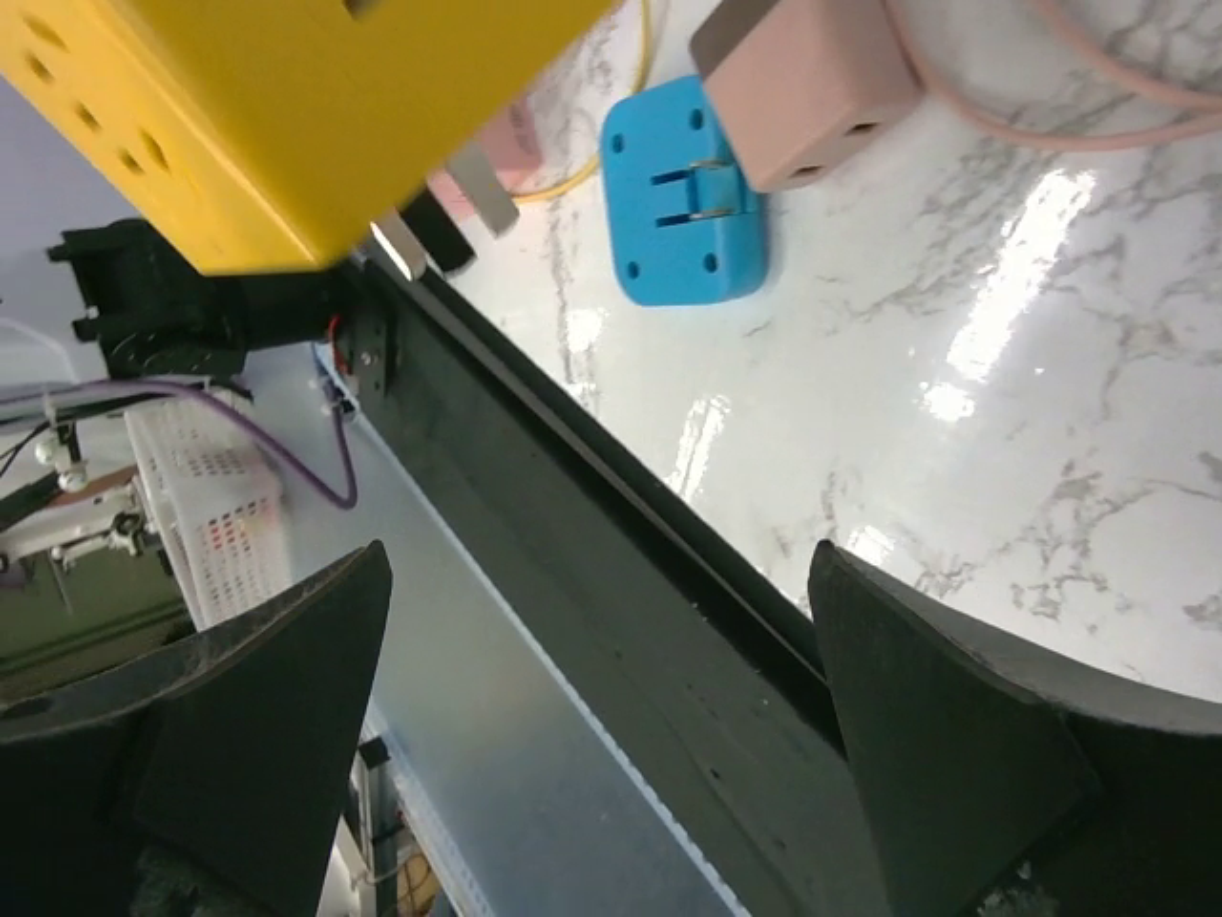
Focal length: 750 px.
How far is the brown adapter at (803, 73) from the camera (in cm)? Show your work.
Actual size ≈ 4.4 cm
Edges: (716, 113), (894, 34)
Apparent size = √((894 − 716)² + (113 − 34)²) = 195 px
Distance from the camera = focal length × actual size ÷ apparent size = 750 × 4.4 ÷ 195 = 16.9 cm
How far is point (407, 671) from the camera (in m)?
0.630
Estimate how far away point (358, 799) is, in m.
0.775
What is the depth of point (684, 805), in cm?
33.5
